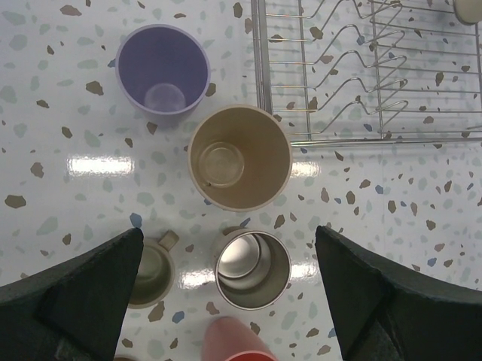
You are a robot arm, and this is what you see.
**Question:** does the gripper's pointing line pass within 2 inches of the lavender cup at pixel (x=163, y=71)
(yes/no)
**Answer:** no

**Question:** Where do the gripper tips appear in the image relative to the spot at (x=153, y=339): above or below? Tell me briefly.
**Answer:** The gripper tips appear above the spot at (x=153, y=339) in the image.

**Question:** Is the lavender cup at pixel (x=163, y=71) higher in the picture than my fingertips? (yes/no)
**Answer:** Yes.

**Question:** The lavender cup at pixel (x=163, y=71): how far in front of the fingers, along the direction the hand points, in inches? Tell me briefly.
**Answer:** 8.8 inches ahead.

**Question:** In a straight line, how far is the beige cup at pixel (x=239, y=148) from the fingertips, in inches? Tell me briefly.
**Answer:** 8.3 inches, roughly.

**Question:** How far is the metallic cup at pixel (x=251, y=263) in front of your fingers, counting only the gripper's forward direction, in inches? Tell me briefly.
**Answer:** Approx. 3.5 inches.

